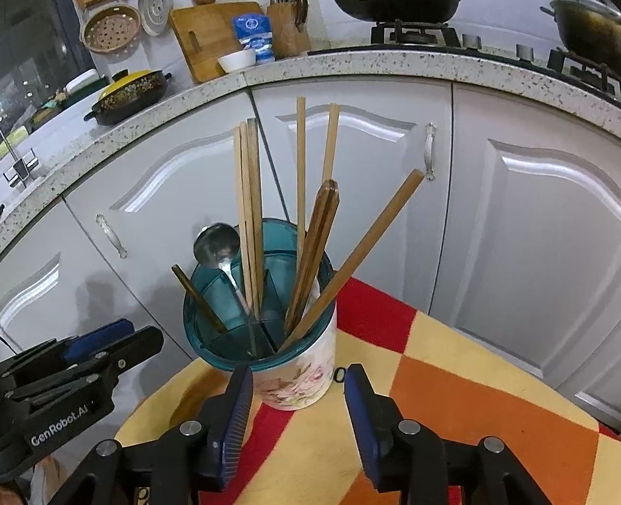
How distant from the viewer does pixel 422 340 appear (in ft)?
0.93

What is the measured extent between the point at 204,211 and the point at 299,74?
36.3cm

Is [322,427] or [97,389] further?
[322,427]

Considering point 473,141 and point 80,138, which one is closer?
point 473,141

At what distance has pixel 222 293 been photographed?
24.5 cm

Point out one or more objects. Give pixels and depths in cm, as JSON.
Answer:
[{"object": "white flowered utensil holder", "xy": [299, 380], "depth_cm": 19.6}, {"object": "metal spoon", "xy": [217, 246], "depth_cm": 23.0}]

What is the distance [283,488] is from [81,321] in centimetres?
51.1

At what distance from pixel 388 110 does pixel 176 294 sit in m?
0.59

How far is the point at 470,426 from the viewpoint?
201mm

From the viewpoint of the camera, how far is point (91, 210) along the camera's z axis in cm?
40.9

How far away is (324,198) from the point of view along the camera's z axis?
12.8cm

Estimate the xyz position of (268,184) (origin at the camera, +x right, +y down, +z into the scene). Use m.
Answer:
(-0.110, -0.185, 0.761)

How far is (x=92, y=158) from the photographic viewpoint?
14.41 inches

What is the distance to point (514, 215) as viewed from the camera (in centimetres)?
40.9

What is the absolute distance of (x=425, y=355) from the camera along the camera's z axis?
269 mm

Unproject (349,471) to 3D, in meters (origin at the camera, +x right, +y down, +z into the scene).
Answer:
(0.037, 0.186, 0.194)

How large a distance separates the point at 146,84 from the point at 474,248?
92.8 cm

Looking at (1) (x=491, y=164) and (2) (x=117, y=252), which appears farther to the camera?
(2) (x=117, y=252)
